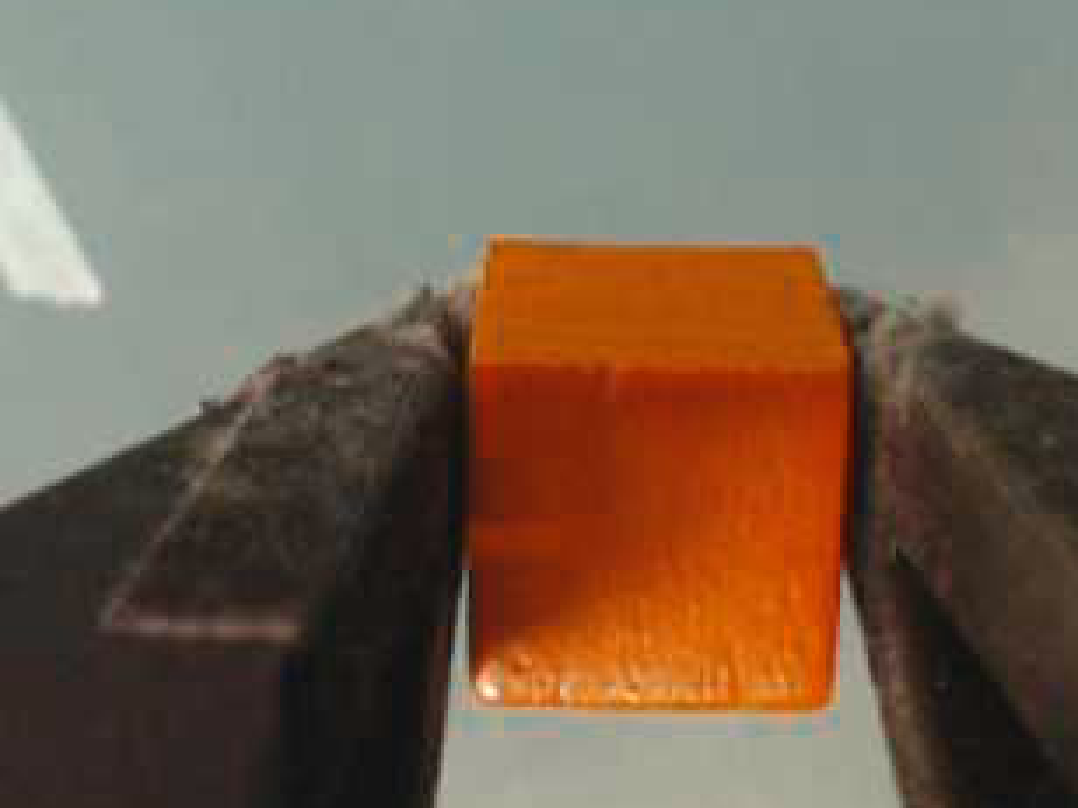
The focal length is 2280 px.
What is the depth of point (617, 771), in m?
0.303
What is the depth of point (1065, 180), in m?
0.275
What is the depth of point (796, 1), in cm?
26.9
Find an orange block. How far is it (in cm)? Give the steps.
Pixel: (652, 477)
Edge pixels: (471, 473), (853, 481)
Size in the image = √((853 - 471)² + (481 - 473)²) = 382 px
Actual size ≈ 2.1 cm
Depth = focal length × actual size / size in the image = 2280 × 2.1 / 382 = 12.5 cm
